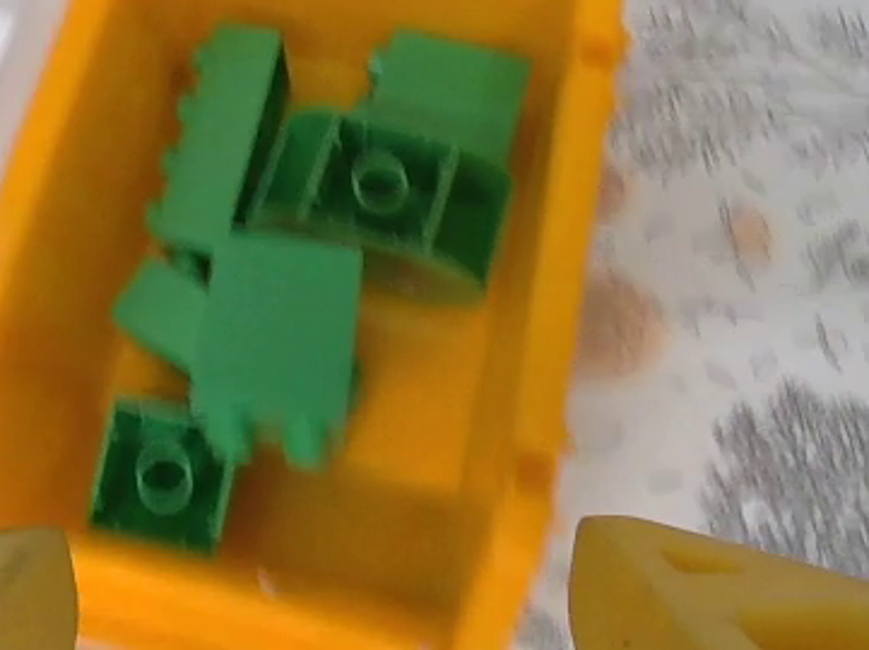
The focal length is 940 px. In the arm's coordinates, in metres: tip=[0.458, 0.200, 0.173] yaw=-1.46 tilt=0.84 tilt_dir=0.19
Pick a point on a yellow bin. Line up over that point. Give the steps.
Yellow bin: pixel (367, 581)
Where the gripper would land: (370, 586)
Gap right in the picture ≈ -0.001 m
Gap up in the picture ≈ 0.001 m
Picture right, in the arm's axes = (cos(yaw), sin(yaw)) = (cos(-1.46), sin(-1.46)) = (0.111, -0.994)
Picture up, in the arm's axes = (-sin(yaw), cos(yaw)) = (0.994, 0.111)
Move = gap right × picture right + gap up × picture up = -0.001 × (0.111, -0.994) + 0.001 × (0.994, 0.111) = (0.001, 0.001) m
Goal = tip + move = (0.458, 0.200) + (0.001, 0.001) = (0.459, 0.201) m
Distance to move = √(0.001² + 0.001²) = 0.001 m
Lined up before moving (within 0.02 m)? 0.001 < 0.02, so yes
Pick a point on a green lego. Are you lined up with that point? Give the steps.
Green lego: pixel (164, 489)
Where the gripper would land: (370, 586)
Gap right in the picture ≈ -0.046 m
Gap up in the picture ≈ 0.021 m
Picture right, in the arm's axes = (cos(yaw), sin(yaw)) = (cos(-1.46), sin(-1.46)) = (0.111, -0.994)
Picture up, in the arm's axes = (-sin(yaw), cos(yaw)) = (0.994, 0.111)
Move = gap right × picture right + gap up × picture up = -0.046 × (0.111, -0.994) + 0.021 × (0.994, 0.111) = (0.016, 0.048) m
Goal = tip + move = (0.458, 0.200) + (0.016, 0.048) = (0.474, 0.248) m
Distance to move = √(0.016² + 0.048²) = 0.051 m
Lined up (within 0.02 m)? 0.051 ≥ 0.02, so no
